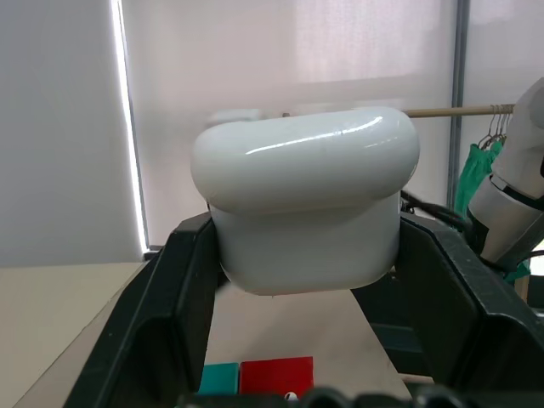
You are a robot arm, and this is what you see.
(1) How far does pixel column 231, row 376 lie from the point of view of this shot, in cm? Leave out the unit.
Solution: 31.8
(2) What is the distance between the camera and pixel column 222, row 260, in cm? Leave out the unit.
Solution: 9.3
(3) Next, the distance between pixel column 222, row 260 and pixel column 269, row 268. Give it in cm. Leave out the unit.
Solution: 1.3
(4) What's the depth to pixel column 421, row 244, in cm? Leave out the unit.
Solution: 8.0
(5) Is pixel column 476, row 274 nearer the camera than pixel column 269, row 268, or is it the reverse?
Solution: pixel column 476, row 274
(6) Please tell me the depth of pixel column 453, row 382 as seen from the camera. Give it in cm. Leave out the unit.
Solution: 6.6
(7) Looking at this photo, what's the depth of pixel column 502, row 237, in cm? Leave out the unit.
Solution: 29.2
